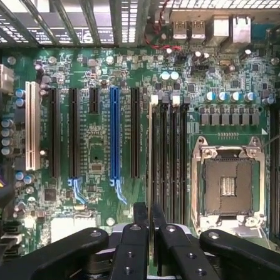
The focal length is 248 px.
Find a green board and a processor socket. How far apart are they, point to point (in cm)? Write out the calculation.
Green board: at (89, 158), depth ~ 24.9 cm
Processor socket: at (228, 187), depth ~ 25.0 cm
Difference in the image plane ~ 14.5 cm
Depth difference = 25.0 - 24.9 = 0.1 cm
Total distance = sqrt(difference in the image plane**2 + depth difference**2) = sqrt(14.5**2 + 0.1**2) = 14.5 cm
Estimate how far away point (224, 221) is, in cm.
24.8
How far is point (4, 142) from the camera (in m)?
0.24
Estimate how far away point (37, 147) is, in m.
0.24
